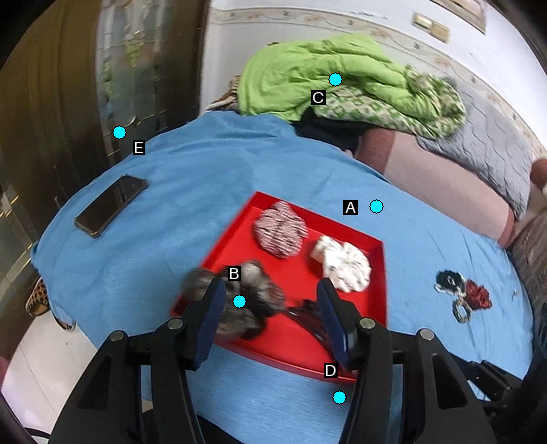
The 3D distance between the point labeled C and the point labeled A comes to 0.466 m.
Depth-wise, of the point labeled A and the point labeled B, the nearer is the point labeled B.
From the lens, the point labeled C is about 0.556 m away.
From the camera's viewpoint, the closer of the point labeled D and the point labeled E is the point labeled D.
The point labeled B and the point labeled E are 0.870 m apart.
